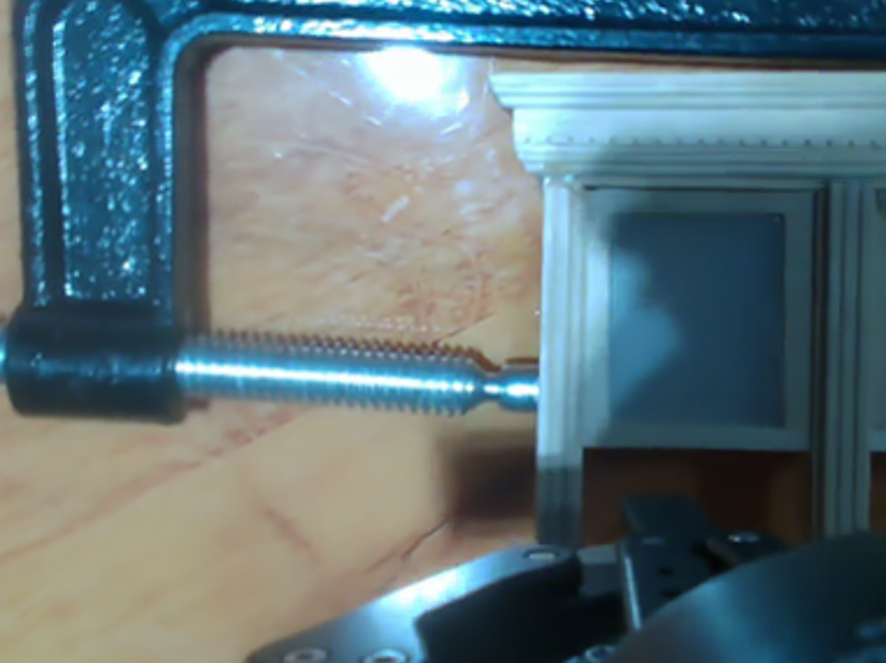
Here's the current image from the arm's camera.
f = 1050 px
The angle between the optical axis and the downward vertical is 12 deg.
